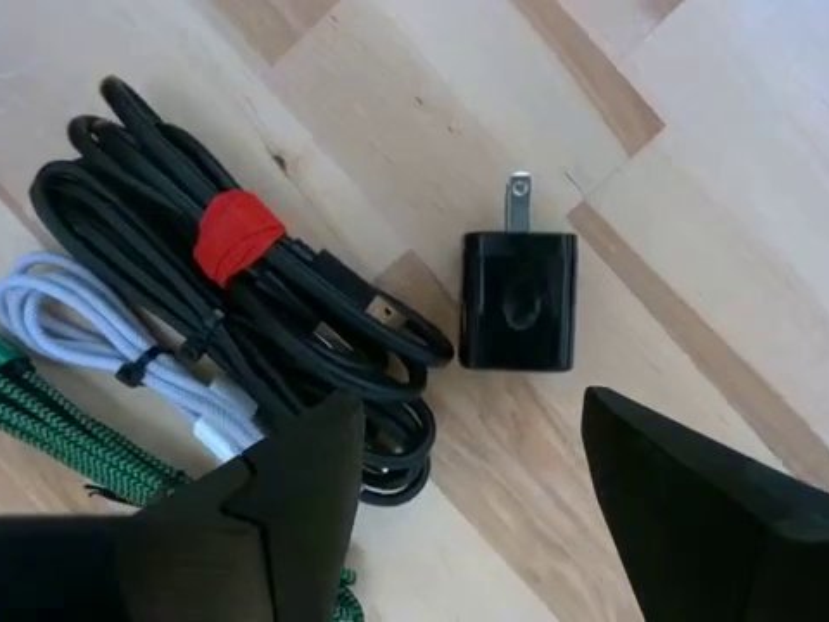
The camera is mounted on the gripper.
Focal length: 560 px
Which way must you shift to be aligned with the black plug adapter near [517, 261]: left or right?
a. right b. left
a
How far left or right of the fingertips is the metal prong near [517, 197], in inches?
Right by 0.6 inches
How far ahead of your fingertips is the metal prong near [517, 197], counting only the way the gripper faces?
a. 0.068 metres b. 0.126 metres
a
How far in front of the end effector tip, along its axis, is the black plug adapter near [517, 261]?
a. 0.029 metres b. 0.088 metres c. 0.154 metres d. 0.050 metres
d
